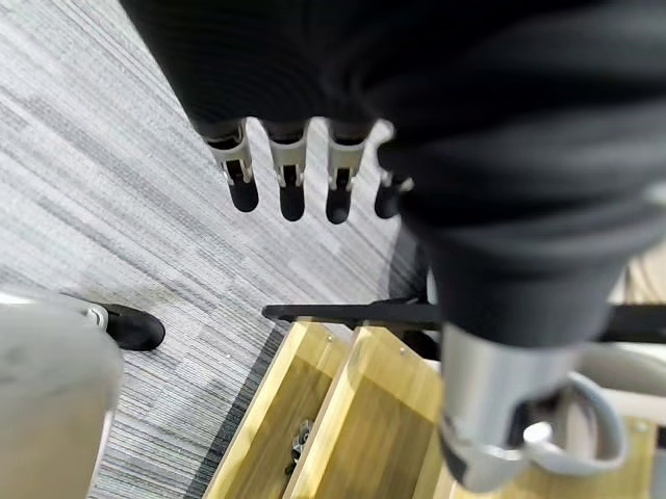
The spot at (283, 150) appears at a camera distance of 14.5cm.
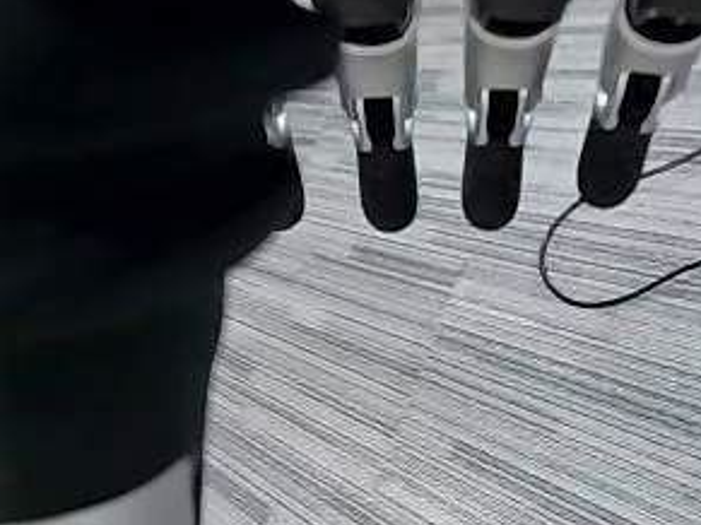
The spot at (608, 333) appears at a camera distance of 73.0cm.
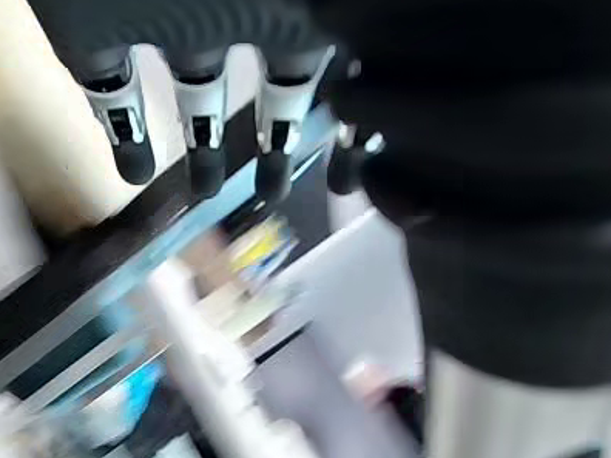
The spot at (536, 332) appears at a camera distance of 6.6cm.
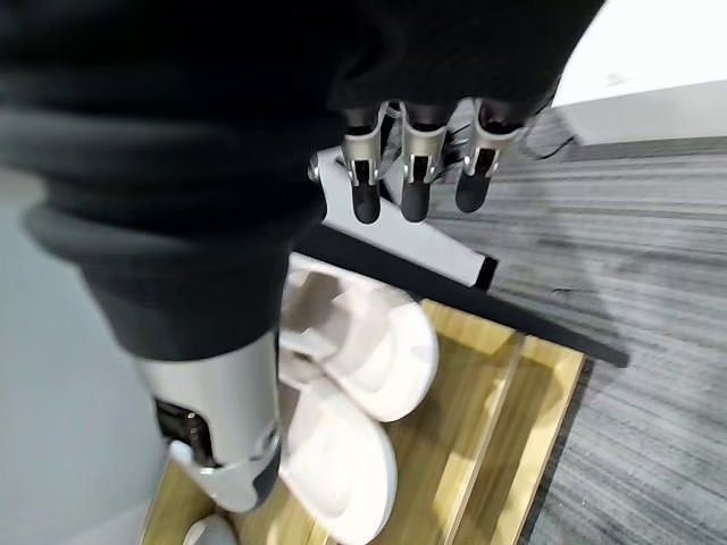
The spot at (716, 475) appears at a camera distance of 44.9cm.
